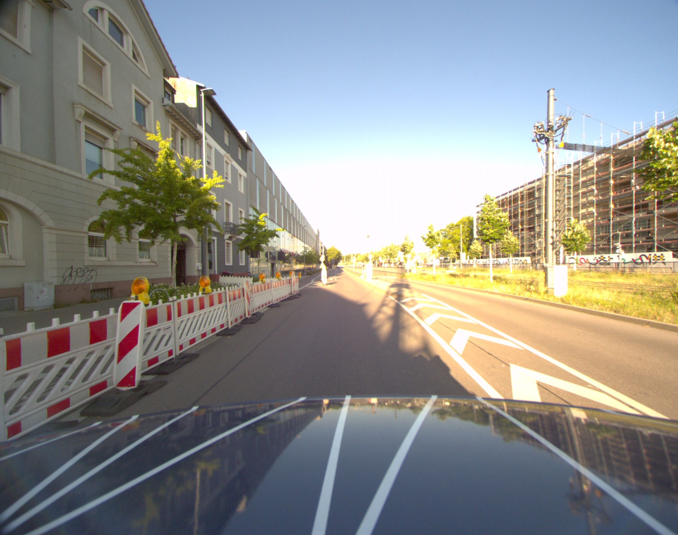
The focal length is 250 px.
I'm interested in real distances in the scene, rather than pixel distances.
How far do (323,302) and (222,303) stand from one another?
633 centimetres

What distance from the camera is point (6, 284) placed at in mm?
8483

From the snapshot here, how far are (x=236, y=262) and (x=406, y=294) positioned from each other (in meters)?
19.0

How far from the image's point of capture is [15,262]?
871 cm

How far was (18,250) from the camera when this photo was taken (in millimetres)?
8789

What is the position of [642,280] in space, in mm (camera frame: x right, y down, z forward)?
(24097, 1032, 19206)

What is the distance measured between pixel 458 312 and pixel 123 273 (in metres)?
14.9

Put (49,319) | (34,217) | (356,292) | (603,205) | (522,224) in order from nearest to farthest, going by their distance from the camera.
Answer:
1. (49,319)
2. (34,217)
3. (356,292)
4. (603,205)
5. (522,224)

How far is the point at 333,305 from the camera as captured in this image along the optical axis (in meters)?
11.0

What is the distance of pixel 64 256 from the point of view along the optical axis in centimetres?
1002

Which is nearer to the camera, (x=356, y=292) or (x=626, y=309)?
(x=626, y=309)

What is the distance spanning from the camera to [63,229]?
32.8 feet

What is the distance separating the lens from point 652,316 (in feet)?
20.0

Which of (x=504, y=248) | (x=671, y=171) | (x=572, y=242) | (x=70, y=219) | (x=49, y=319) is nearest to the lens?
(x=671, y=171)

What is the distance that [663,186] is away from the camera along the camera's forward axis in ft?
23.4

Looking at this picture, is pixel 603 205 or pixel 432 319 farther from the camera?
pixel 603 205

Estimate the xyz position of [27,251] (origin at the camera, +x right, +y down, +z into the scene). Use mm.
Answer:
(-10469, -554, 9034)

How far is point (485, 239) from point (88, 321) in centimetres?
2030

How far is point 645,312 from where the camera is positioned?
6615 millimetres

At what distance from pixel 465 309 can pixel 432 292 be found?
5.68 metres

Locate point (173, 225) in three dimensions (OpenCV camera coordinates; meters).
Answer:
(-6.45, -1.66, 10.28)

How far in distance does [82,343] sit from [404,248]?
121ft

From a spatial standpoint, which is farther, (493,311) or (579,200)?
(579,200)
